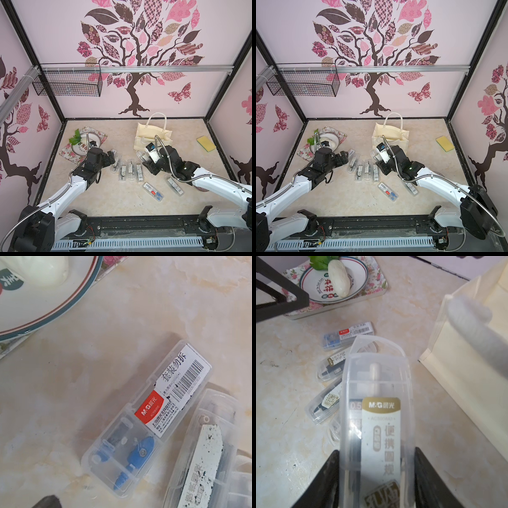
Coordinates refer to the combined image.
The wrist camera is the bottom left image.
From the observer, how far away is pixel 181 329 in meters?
0.260

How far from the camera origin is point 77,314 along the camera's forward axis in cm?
24.7

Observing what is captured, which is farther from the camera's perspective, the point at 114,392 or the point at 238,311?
the point at 238,311

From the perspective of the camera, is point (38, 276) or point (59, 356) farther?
point (59, 356)

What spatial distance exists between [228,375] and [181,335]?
5.8 cm

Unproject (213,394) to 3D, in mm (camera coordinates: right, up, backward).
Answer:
(78, -10, -236)

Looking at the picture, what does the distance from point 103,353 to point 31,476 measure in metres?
0.097

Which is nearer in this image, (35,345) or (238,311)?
(35,345)

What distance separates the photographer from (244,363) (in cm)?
26.3

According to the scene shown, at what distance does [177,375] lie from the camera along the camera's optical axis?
22.9cm

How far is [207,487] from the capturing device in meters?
0.207

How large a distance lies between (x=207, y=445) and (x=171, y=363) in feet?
0.228

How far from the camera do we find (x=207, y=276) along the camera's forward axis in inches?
11.18

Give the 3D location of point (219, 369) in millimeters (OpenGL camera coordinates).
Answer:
(92, 12, -256)

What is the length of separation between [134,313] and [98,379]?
0.068 metres

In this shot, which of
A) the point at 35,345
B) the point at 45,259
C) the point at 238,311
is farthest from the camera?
the point at 238,311

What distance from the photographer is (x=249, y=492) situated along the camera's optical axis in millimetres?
215

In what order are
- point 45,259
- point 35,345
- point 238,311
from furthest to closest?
point 238,311
point 35,345
point 45,259

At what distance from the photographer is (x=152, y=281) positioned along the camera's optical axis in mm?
269

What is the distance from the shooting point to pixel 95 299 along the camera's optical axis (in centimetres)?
25.3

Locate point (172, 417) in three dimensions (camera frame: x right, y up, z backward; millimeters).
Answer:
(38, -26, -220)

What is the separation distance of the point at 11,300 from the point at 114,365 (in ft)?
0.290
